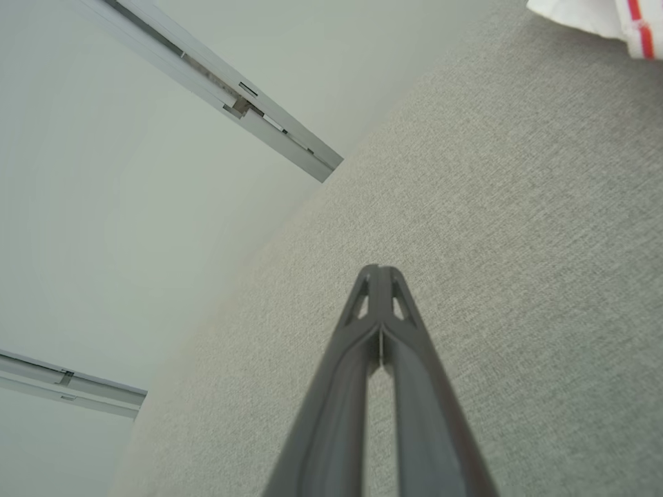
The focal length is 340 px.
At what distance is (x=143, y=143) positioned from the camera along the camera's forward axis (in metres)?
0.694

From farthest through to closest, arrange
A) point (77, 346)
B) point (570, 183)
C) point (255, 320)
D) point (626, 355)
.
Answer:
point (77, 346) > point (255, 320) > point (570, 183) > point (626, 355)

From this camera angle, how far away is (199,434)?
37.7 centimetres

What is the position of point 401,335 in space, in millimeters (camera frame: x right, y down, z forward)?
(16, 20, 76)

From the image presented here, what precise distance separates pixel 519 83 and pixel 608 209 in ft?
0.401

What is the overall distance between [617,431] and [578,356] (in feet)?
0.087

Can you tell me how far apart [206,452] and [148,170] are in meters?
0.578

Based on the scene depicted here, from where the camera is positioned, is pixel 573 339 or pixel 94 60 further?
pixel 94 60

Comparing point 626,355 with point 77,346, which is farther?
point 77,346

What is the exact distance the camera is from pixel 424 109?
29.9cm

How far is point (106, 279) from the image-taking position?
872mm

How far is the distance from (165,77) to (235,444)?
2.019 ft

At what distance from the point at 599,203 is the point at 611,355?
65 mm

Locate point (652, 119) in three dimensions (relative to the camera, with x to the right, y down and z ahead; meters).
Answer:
(0.140, -0.057, 0.131)

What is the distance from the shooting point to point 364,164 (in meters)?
0.351

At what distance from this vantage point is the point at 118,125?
67.3 cm

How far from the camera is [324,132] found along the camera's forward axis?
2.283ft

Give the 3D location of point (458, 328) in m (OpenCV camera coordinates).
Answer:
(0.063, 0.040, 0.163)

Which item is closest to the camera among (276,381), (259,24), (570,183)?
(570,183)

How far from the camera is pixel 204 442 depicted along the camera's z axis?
1.185 feet

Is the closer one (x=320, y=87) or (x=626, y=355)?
(x=626, y=355)

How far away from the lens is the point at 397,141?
312mm

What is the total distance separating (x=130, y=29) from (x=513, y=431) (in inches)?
29.75
